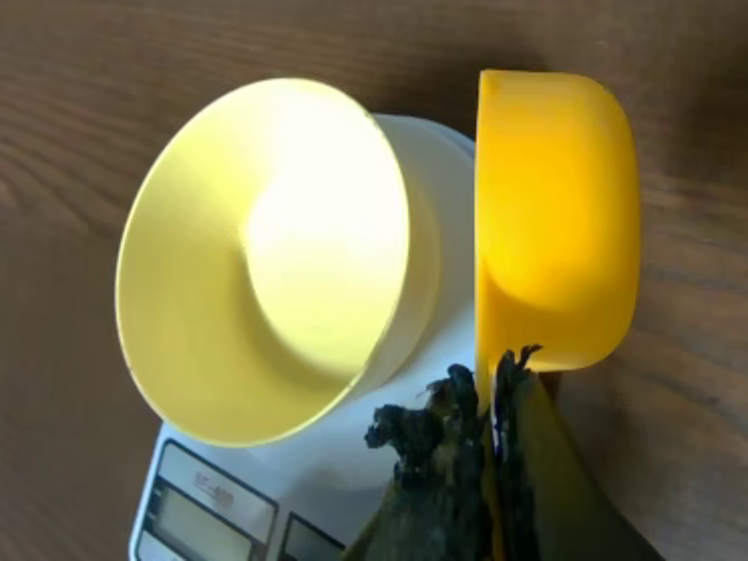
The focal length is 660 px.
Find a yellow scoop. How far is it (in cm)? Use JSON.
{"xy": [557, 179], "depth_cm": 12.4}
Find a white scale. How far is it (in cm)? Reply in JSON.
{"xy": [276, 501], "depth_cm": 25.2}
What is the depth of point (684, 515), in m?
0.21
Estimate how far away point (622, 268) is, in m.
0.12
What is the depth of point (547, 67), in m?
0.28
